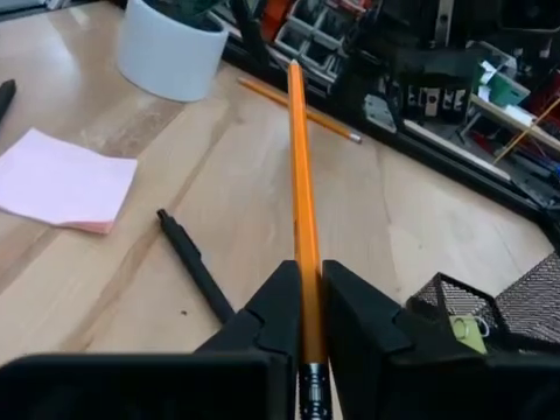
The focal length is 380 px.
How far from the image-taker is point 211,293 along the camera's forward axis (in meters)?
0.218

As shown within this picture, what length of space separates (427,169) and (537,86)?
4.135 metres

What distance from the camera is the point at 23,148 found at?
240 mm

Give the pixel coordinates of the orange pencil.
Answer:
[306, 306]

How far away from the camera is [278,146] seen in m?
0.405

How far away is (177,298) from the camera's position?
0.212m

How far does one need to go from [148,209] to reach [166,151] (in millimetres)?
75

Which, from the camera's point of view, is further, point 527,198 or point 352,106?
point 527,198

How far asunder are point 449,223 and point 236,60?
0.351m

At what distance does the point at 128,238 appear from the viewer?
0.228m

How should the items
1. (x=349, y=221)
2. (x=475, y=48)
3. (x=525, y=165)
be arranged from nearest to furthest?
(x=475, y=48)
(x=349, y=221)
(x=525, y=165)

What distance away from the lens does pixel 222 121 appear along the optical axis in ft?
1.283

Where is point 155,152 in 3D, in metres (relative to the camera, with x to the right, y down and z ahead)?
(-0.100, -0.047, 0.302)

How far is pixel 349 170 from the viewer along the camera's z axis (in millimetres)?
438

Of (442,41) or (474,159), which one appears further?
(474,159)

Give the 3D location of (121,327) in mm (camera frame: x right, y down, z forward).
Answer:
(-79, 58, 185)

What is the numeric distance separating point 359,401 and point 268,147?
1.109 ft

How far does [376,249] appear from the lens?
0.341m
